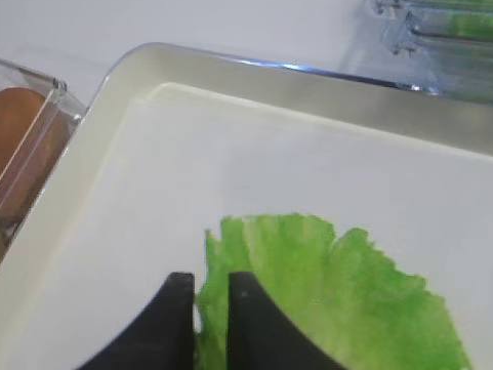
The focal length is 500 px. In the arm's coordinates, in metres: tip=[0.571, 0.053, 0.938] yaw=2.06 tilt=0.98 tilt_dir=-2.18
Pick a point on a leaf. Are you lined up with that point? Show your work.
Leaf: at (389, 347)
Spot straight below the gripper: (344, 360)
Offset right in the picture ~ 0.024 m
Offset up in the picture ~ -0.002 m
Picture right, in the arm's axes = (cos(yaw), sin(yaw)) = (cos(2.06), sin(2.06)) = (-0.470, 0.883)
Picture up, in the arm's axes = (-sin(yaw), cos(yaw)) = (-0.883, -0.470)
Move = offset right * picture right + offset up * picture up = 0.024 * (-0.470, 0.883) + (-0.002) * (-0.883, -0.470) = (-0.010, 0.022) m
New position = tip + move = (0.571, 0.053) + (-0.010, 0.022) = (0.561, 0.075) m
Distance to move = sqrt((-0.010)**2 + 0.022**2) = 0.024 m
Lined up (within 0.02 m)? 0.024 >= 0.02, so no
